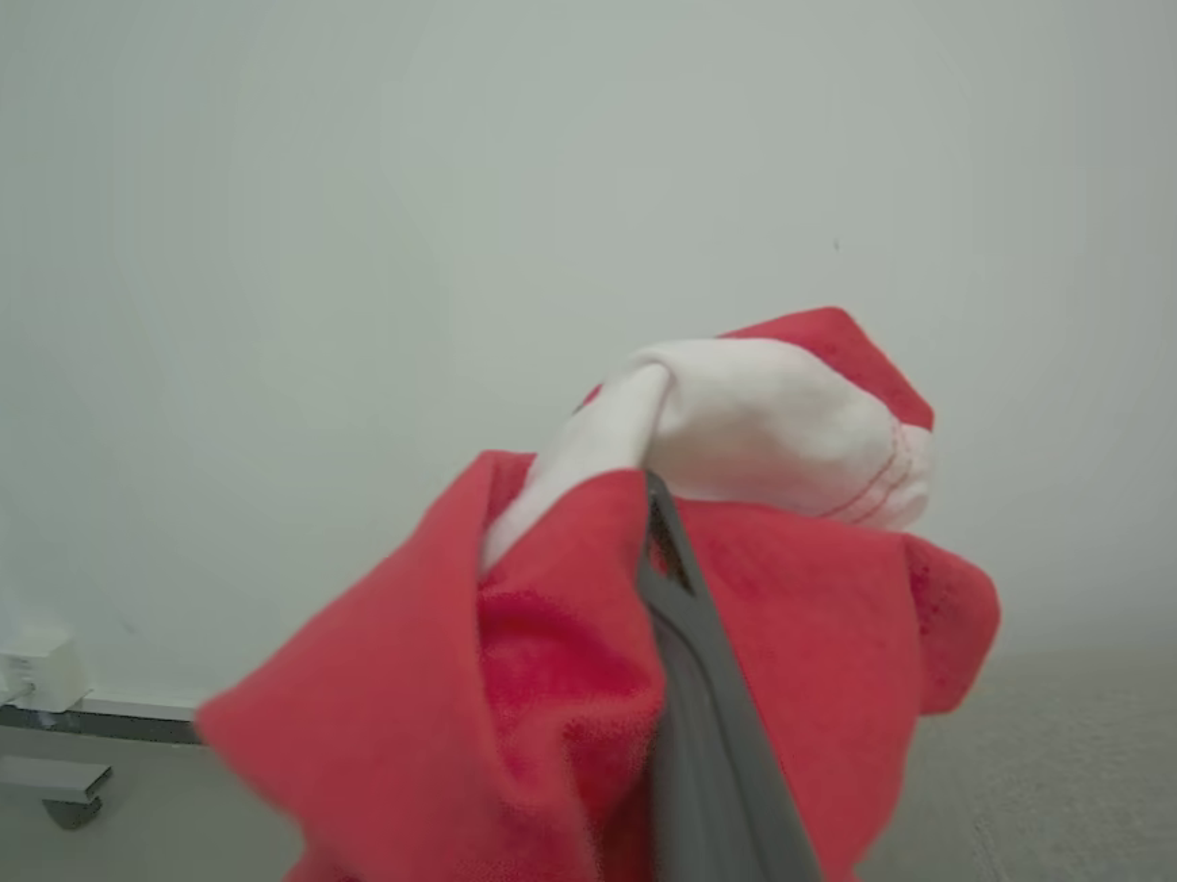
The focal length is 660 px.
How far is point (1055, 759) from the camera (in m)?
0.34
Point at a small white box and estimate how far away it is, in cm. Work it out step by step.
Pixel: (39, 663)
Opposite edges: (30, 632), (56, 712)
Size in pixels = √((56 − 30)² + (712 − 632)²) = 84 px
True size ≈ 11.1 cm
Distance from the camera = focal length × true size / size in pixels = 660 × 11.1 / 84 = 87.2 cm
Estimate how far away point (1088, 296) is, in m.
0.56
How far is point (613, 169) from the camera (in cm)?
58.6
